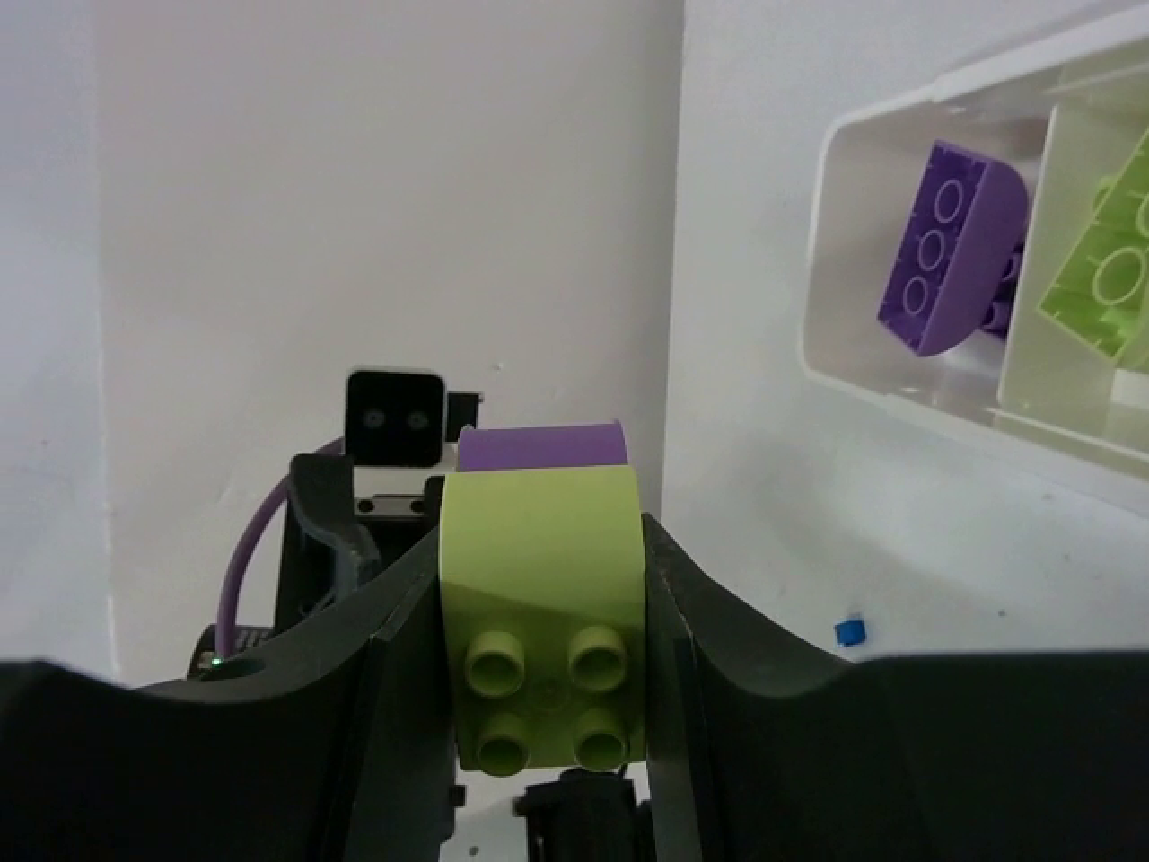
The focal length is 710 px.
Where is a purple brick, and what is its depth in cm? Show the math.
Location: (966, 216)
Endpoints: (919, 354), (989, 158)
Span in the image = sqrt((989 - 919)**2 + (354 - 158)**2) = 208 px
Actual span ~ 6.2 cm
Depth = focal length * actual span / span in the image = 710 * 6.2 / 208 = 21.2 cm
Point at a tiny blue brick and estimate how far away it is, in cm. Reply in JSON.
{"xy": [851, 629], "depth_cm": 34.5}
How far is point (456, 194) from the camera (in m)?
0.71
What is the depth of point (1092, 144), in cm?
18.5
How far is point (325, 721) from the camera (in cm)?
6.1
